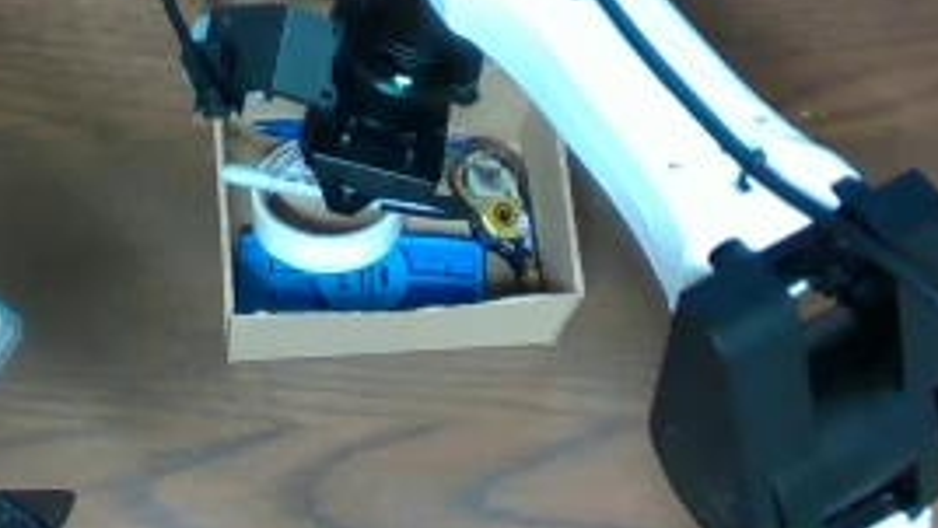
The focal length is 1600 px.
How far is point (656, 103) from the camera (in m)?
0.538
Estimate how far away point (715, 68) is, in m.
0.546
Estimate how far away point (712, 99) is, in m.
0.537
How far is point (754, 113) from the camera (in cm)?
53.4
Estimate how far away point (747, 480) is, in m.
0.519
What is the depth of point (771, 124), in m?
0.532
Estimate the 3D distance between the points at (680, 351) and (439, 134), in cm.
26.5
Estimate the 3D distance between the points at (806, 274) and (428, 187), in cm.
24.0
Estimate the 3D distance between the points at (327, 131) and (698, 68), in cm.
23.9
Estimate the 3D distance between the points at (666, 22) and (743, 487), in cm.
16.1
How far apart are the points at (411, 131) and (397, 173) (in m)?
0.022
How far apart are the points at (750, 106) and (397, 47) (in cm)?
20.1
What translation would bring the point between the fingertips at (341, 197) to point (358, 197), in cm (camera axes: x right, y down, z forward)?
0.8, 0.0, -1.7
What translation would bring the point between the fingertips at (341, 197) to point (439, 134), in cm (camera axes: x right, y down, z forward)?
4.3, -2.8, -9.0
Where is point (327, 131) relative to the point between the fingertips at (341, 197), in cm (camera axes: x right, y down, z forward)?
-1.1, -2.9, -10.2
